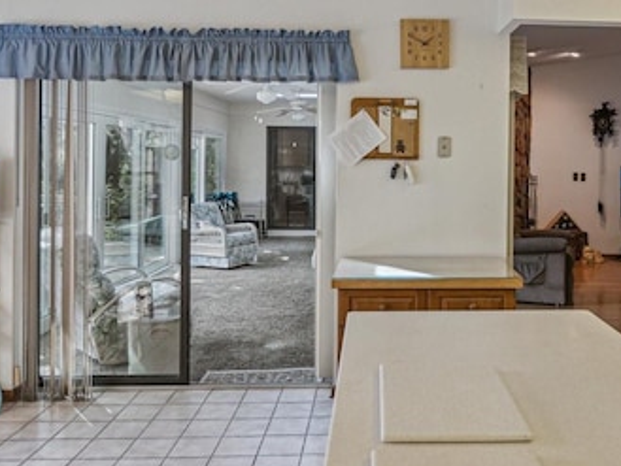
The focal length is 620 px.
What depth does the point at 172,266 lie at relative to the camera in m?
3.88

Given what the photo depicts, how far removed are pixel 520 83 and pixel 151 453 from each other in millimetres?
2661

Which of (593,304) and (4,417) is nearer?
(4,417)

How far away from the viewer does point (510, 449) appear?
968 mm

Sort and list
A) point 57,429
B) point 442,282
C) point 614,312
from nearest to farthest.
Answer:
point 442,282 → point 57,429 → point 614,312

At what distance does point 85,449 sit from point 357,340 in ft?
6.60

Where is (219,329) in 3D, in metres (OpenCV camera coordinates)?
(-0.67, 0.73, 5.09)

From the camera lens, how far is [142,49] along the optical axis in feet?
11.3

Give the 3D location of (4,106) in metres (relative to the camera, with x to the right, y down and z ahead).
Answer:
(-1.65, -0.71, 3.65)

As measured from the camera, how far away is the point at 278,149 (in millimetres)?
9618

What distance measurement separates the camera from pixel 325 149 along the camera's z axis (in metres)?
3.58

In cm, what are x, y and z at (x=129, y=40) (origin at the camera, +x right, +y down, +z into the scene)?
(-97, -106, 346)

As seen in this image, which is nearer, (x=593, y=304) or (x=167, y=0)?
(x=167, y=0)

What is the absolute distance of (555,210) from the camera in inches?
311

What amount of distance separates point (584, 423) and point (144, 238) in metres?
3.22

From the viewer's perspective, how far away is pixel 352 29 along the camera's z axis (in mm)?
3412

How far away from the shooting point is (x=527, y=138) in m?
7.34

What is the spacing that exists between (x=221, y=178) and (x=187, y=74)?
6.25 meters

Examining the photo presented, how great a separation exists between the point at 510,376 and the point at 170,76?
2.69m

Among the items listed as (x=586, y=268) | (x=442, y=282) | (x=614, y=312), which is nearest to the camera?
(x=442, y=282)

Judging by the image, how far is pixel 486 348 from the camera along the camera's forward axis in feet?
4.96

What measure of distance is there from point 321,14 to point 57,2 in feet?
4.77

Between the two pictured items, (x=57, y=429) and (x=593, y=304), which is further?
(x=593, y=304)
